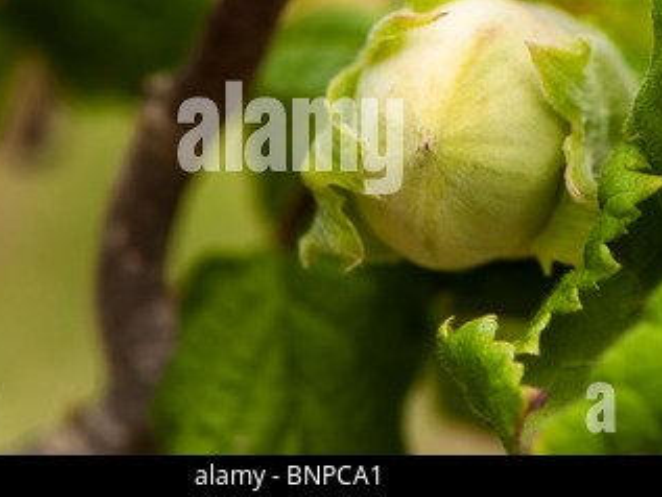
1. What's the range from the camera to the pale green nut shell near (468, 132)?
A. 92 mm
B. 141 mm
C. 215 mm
B
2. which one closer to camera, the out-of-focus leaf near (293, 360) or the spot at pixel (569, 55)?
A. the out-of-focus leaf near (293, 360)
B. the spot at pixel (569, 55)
B
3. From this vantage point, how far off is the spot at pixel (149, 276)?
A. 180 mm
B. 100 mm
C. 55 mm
A
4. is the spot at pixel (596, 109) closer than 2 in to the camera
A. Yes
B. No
B
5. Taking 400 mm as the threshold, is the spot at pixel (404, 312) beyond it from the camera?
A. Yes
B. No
B
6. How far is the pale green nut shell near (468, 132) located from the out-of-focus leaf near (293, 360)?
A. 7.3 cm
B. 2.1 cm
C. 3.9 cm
C
